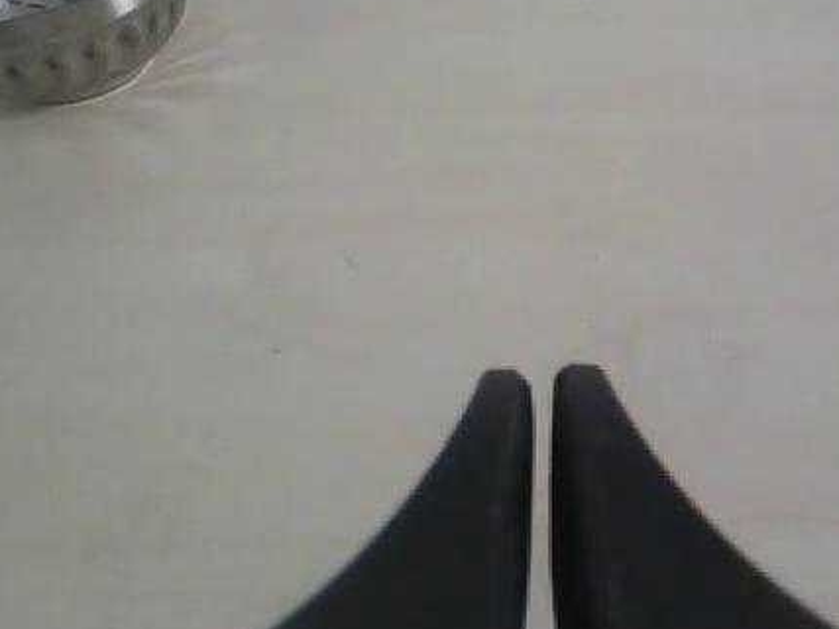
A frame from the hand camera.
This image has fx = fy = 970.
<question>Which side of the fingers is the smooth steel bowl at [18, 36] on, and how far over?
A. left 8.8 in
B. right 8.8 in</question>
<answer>A</answer>
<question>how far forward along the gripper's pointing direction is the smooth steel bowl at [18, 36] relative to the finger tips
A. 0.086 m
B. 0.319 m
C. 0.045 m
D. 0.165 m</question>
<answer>B</answer>
